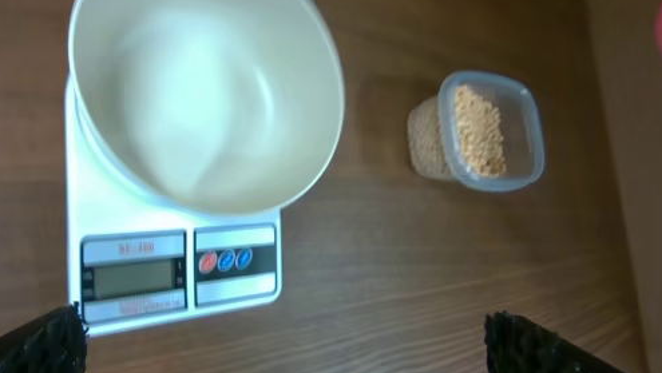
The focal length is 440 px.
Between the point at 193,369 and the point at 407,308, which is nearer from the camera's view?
the point at 193,369

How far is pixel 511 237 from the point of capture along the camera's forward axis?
1.881ft

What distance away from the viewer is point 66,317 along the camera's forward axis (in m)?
0.085

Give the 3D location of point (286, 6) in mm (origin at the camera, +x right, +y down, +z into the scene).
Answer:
(-30, -120, 284)

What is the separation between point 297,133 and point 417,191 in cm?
21.4

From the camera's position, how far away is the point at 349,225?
16.31 inches

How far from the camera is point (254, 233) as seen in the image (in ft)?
1.080

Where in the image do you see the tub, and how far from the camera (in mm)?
(516, 99), 507 mm

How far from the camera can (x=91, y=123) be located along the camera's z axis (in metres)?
0.191

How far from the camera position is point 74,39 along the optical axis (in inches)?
7.66

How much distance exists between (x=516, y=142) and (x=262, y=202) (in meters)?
0.372

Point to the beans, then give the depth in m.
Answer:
[479, 134], 0.478 m

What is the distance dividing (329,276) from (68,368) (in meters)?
0.314

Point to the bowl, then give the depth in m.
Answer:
(202, 72), 0.296 m

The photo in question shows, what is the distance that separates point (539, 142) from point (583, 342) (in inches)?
12.99

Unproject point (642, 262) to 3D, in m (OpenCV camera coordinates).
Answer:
(0.531, 0.130, 0.783)

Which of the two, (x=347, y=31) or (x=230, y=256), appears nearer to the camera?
(x=230, y=256)

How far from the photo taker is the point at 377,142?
452 millimetres

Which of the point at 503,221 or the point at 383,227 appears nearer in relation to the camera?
the point at 383,227

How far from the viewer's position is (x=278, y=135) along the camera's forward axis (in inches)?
12.28
